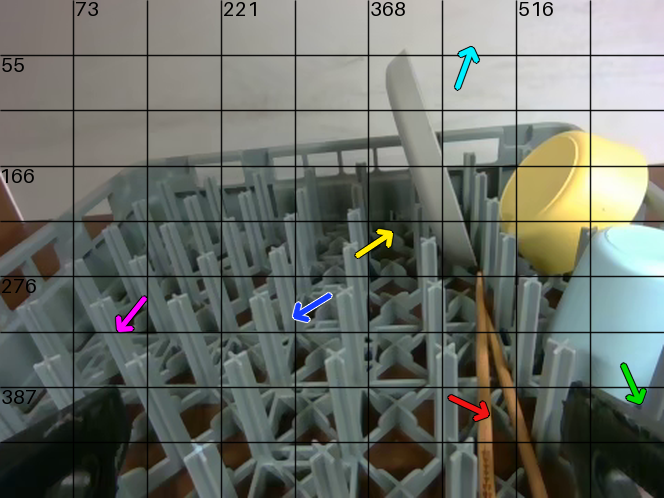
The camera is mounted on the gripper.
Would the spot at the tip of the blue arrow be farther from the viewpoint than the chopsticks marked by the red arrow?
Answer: Yes
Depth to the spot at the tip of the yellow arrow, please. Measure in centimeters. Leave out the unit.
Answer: 48.4
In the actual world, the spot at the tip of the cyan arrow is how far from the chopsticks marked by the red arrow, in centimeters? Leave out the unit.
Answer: 43.6
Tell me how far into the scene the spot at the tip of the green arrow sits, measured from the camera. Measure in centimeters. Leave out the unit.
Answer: 25.1
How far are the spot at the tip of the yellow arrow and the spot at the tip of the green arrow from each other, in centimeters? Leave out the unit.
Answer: 28.0
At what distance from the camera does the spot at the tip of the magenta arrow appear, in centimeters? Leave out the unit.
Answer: 30.5
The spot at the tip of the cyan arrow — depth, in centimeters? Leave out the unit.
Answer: 52.6
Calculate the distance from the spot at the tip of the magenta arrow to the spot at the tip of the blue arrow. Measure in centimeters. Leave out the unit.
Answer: 12.3
